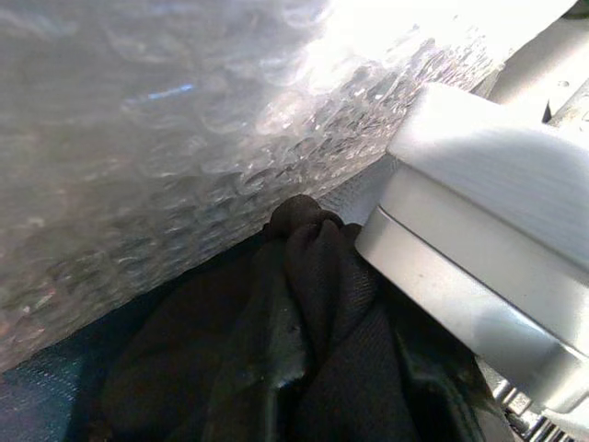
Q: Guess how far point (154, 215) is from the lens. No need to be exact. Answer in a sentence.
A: The estimated depth of point (154, 215) from the camera is 78 mm.
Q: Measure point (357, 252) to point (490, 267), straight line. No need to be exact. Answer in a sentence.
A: Point (357, 252) and point (490, 267) are 23 mm apart.
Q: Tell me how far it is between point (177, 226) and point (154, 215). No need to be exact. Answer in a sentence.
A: Between point (177, 226) and point (154, 215), the distance is 9 mm.
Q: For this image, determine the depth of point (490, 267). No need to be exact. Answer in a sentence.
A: From the viewpoint of this photo, point (490, 267) is 54 mm away.
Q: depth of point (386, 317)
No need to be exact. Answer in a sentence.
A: From where the picture was taken, point (386, 317) is about 61 mm away.
